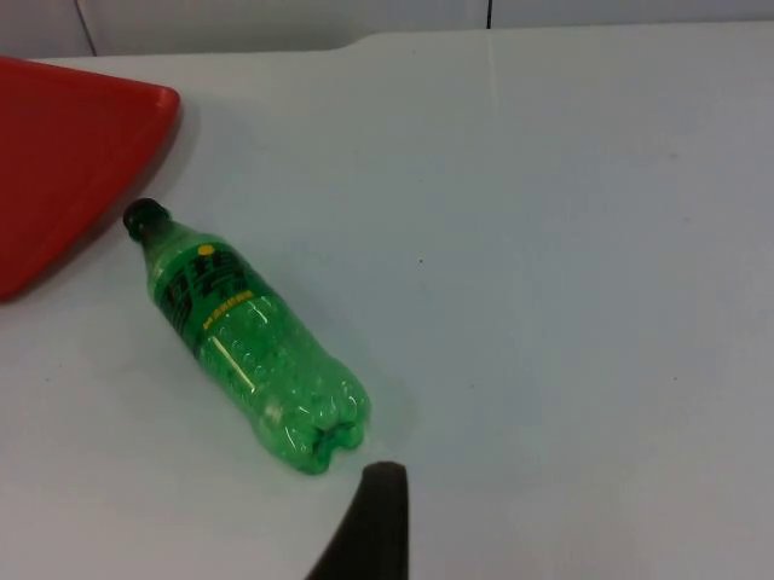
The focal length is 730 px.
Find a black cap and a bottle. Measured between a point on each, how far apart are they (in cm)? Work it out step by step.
Black cap: pixel (146, 210), depth ≈ 52.0 cm
Bottle: pixel (305, 405), depth ≈ 40.7 cm
Gap across the image ≈ 17.4 cm
Depth gap = 52.0 - 40.7 = 11.3 cm
Straight-line distance = sqrt(gap across the image^2 + depth gap^2) = sqrt(17.4^2 + 11.3^2) = 20.7 cm
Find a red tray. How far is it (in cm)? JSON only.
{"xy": [81, 132], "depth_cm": 63.4}
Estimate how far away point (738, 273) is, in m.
0.510
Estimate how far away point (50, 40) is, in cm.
74.1
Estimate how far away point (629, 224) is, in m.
0.545
